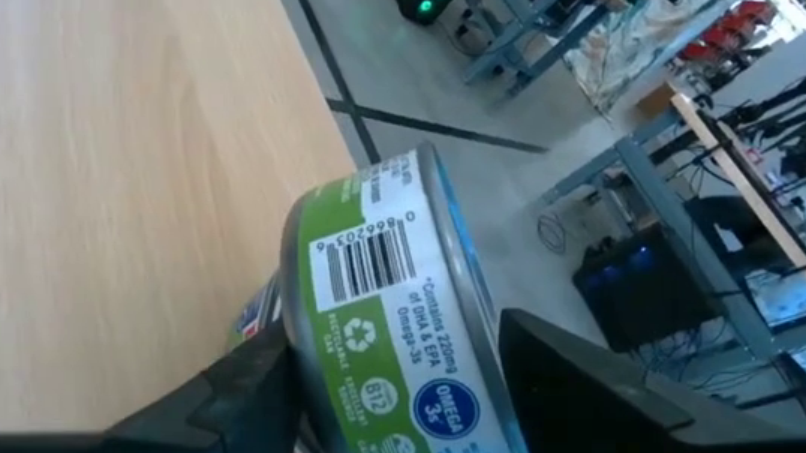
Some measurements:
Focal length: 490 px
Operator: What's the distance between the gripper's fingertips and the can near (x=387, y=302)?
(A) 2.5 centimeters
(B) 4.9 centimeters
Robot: (A)
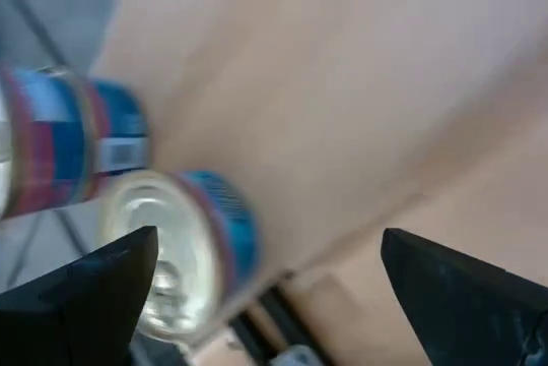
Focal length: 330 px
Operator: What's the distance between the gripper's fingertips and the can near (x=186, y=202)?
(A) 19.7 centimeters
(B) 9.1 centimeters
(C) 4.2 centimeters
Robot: (C)
